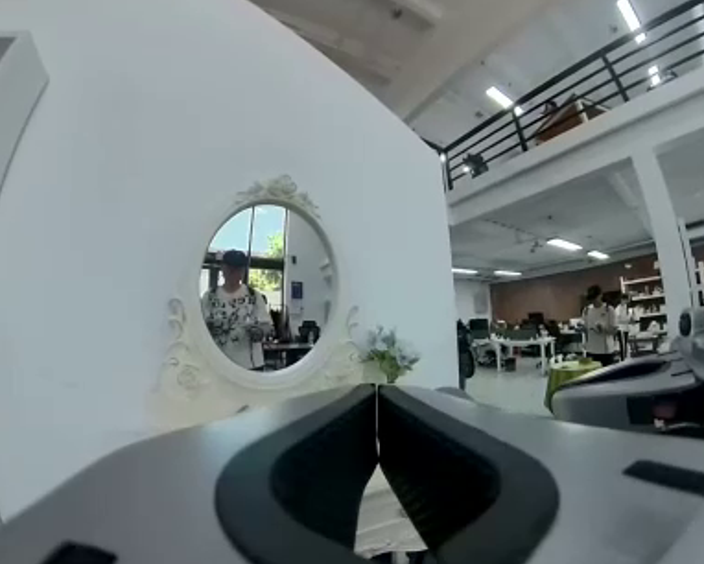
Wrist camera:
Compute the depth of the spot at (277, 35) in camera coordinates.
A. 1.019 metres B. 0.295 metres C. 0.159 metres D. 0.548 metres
A.
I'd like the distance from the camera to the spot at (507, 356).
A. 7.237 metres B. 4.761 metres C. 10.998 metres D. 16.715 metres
B.
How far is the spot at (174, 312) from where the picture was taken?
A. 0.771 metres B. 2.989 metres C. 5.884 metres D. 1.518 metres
A.
